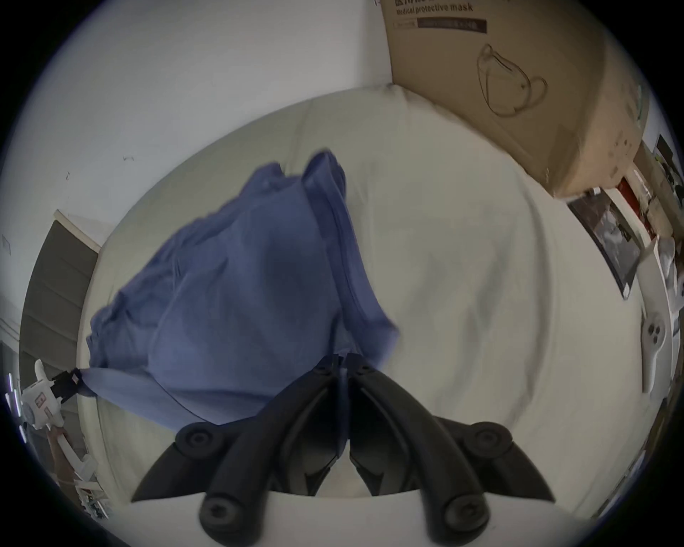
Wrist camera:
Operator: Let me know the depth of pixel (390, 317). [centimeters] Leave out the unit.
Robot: 15.0
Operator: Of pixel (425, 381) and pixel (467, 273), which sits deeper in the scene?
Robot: pixel (467, 273)
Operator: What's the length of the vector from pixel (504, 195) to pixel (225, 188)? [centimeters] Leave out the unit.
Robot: 41.0
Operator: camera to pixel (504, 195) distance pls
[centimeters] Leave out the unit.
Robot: 17.8
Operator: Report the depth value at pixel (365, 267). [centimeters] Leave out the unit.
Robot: 17.2
